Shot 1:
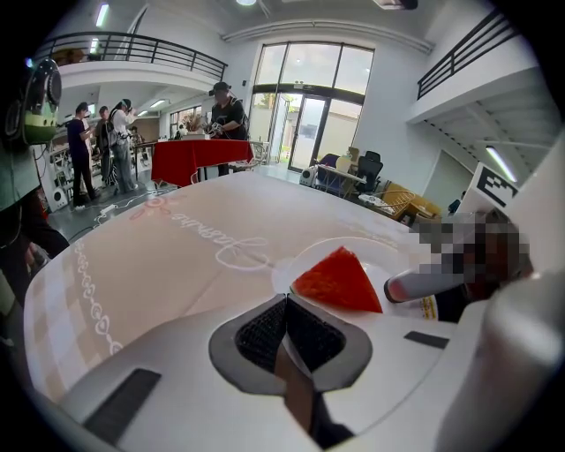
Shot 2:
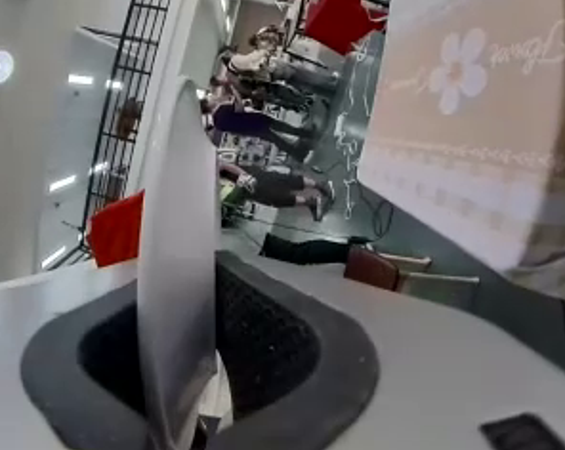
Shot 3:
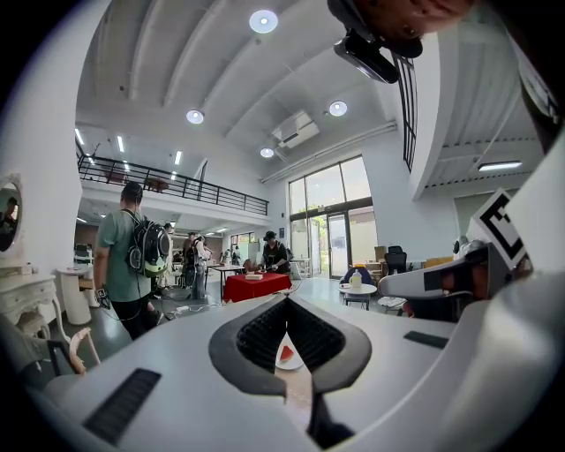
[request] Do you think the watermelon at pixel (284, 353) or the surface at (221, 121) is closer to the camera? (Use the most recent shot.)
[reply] the watermelon at pixel (284, 353)
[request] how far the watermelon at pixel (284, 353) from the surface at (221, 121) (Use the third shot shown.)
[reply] 6.50 metres
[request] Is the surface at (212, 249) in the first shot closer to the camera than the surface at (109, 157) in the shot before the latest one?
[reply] yep
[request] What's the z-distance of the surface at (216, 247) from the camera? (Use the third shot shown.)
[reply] 7.09 metres
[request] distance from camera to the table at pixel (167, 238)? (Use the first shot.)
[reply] 0.14 metres
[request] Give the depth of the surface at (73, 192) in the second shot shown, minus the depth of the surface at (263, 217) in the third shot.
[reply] 1.28 metres
